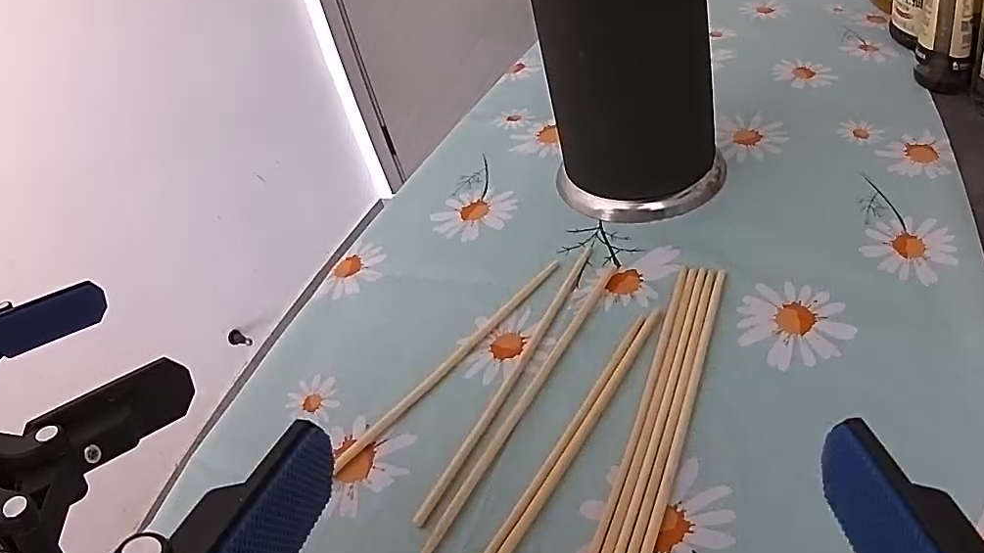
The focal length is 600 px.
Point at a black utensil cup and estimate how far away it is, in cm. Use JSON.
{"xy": [615, 2], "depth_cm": 30.0}
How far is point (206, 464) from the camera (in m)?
0.287
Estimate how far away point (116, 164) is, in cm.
106.8
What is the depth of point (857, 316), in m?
0.295
